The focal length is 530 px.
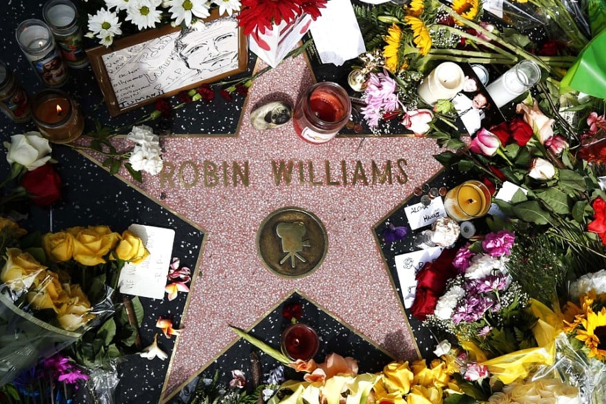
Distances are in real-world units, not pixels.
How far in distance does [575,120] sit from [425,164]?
38cm

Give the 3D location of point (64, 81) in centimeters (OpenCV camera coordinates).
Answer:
(-52, -26, 113)

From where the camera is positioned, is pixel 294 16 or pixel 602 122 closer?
pixel 294 16

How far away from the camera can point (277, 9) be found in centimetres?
93

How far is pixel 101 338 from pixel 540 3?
1264 mm

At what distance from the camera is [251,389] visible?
114cm

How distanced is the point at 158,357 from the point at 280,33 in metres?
0.72

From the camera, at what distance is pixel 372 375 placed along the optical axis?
1111 mm

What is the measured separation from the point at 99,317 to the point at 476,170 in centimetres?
90

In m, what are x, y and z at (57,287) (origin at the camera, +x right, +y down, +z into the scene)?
(-0.41, 0.14, 0.88)

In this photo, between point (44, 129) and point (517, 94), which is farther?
point (517, 94)

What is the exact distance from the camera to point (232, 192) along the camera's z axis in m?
1.19

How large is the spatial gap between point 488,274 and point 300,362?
44 cm

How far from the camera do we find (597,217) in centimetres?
115

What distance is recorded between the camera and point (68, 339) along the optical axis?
3.00ft

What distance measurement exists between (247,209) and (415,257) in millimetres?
406

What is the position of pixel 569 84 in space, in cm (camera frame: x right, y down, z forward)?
(60, -27, 120)

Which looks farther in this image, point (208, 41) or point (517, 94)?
point (517, 94)

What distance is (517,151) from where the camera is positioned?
4.07 ft

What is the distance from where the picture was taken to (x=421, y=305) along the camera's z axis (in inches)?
46.1

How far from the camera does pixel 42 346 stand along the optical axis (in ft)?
2.95
